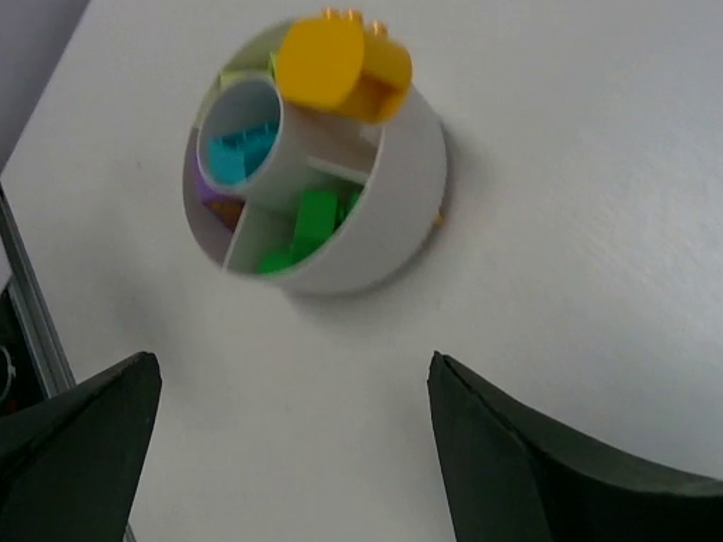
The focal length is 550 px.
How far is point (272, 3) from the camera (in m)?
0.454
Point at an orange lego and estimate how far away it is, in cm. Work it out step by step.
Location: (340, 66)
Edge pixels: (334, 112), (357, 12)
Apparent span = √((357 − 334)² + (112 − 12)²) = 103 px
Real span ≈ 4.4 cm
Distance = focal length × real span ÷ apparent span = 550 × 4.4 ÷ 103 = 23.5 cm
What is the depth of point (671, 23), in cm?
27.4
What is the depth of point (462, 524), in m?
0.116
